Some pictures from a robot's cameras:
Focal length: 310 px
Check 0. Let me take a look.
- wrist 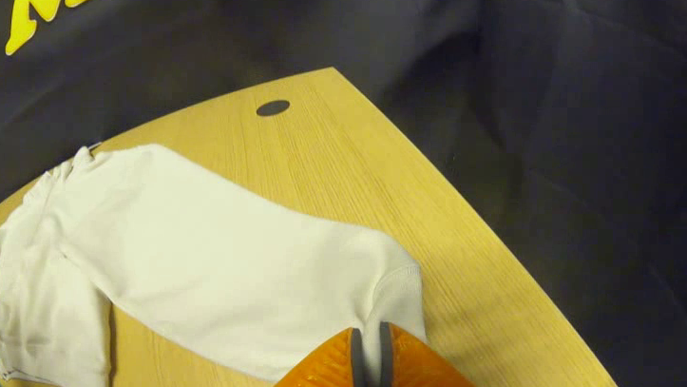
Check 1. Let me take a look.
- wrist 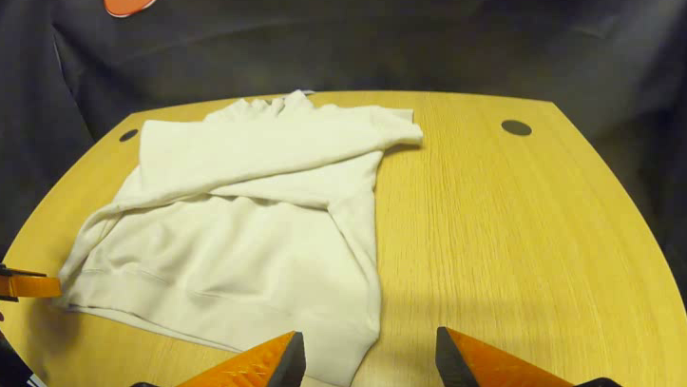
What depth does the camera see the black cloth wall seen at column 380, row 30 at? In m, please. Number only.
0.530

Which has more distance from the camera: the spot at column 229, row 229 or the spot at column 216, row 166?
spot at column 216, row 166

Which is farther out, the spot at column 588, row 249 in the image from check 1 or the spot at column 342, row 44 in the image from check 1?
spot at column 342, row 44 in the image from check 1

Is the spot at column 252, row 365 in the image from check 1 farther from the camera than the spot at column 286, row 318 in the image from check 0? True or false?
false

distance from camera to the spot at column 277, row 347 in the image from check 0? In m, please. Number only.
0.181

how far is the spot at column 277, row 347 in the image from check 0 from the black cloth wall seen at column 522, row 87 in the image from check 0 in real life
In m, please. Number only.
0.616

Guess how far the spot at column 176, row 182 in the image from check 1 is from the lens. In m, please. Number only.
0.393

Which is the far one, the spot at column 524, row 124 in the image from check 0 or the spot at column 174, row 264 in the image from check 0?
spot at column 524, row 124 in the image from check 0

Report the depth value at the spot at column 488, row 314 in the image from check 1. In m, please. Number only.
0.232

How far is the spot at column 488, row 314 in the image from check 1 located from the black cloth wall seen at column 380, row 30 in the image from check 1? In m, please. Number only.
0.585

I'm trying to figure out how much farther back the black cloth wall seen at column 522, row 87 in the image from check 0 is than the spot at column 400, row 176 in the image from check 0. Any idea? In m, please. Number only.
0.186

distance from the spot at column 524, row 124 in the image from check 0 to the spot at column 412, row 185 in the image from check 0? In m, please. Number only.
0.399

